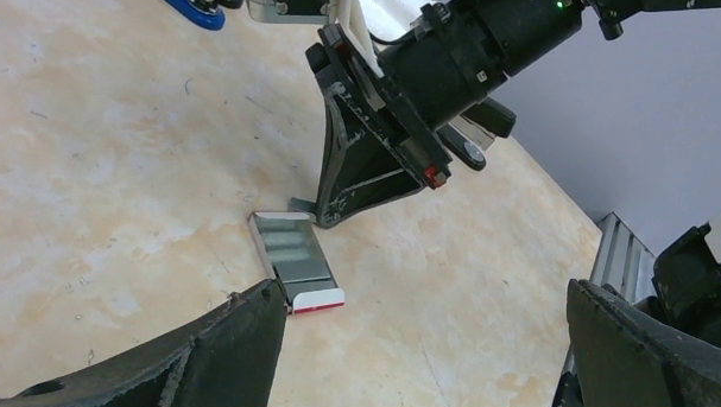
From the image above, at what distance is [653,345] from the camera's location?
0.09 m

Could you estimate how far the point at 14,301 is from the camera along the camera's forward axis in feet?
0.77

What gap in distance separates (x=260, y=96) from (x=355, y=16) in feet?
0.60

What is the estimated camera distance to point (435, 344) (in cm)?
35.8

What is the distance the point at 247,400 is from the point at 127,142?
0.804ft

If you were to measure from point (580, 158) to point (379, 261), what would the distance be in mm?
487

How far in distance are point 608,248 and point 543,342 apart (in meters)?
0.28

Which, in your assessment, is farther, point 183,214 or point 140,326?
point 183,214

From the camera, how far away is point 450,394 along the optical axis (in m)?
0.34

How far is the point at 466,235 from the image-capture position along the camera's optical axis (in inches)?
18.50

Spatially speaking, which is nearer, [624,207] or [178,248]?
[178,248]

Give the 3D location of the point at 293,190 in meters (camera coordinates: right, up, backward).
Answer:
(-0.046, 0.009, -0.377)

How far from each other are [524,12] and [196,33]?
271mm

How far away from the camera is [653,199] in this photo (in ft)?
2.31

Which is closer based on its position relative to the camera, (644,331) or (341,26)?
(644,331)

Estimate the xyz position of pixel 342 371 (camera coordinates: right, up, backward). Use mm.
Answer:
(-10, -99, -301)

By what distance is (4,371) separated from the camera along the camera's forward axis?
8.52 inches

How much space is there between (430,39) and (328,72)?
0.193 feet

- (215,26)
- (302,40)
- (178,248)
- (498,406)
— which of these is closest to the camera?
(178,248)

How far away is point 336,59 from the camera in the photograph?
27.8cm

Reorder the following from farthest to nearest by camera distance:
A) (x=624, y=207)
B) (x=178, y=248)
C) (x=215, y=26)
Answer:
(x=624, y=207)
(x=215, y=26)
(x=178, y=248)

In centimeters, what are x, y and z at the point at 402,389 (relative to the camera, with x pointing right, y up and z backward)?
(2.6, -11.7, -31.7)

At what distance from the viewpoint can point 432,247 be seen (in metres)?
0.43
